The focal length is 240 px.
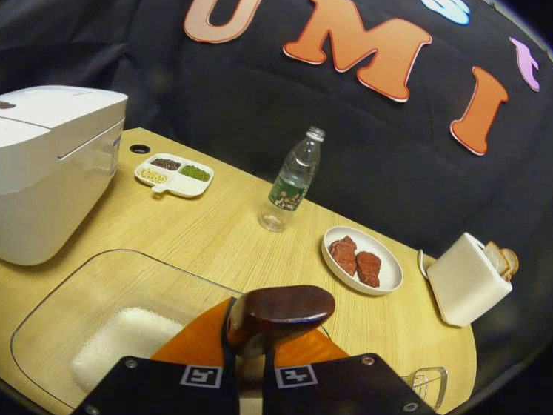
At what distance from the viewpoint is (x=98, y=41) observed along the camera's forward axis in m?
0.54

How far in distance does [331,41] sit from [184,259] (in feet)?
2.28

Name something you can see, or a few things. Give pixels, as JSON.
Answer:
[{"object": "wooden spoon", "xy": [278, 313]}, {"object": "rice", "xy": [118, 345]}]

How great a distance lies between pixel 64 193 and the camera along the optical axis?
0.18 meters

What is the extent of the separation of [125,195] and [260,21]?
676 millimetres

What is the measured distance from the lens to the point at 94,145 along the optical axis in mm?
227

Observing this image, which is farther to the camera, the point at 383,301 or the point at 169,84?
the point at 169,84

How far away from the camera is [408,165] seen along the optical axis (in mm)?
612

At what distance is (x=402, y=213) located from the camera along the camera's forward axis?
2.228 ft

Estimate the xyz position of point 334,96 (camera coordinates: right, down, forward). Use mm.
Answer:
(171, -342, 580)

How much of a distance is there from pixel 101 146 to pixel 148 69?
2.428 ft

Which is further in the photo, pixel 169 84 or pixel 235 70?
pixel 169 84

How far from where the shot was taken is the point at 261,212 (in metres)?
0.48

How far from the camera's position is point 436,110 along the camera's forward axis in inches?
20.16

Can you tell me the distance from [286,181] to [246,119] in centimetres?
37.9

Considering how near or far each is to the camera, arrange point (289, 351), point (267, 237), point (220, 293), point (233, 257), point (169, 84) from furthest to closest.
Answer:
point (169, 84) > point (267, 237) > point (233, 257) > point (220, 293) > point (289, 351)

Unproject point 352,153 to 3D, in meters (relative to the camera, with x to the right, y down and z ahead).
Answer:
(0.221, -0.174, 0.644)

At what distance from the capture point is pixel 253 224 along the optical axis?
1.571ft
